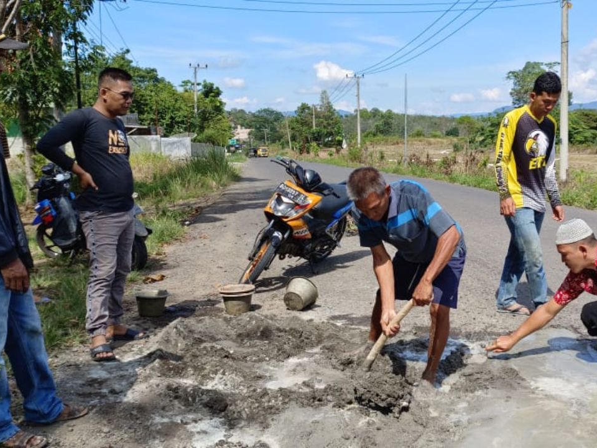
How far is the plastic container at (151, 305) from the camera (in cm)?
522.3
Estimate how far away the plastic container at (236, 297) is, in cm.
527.0
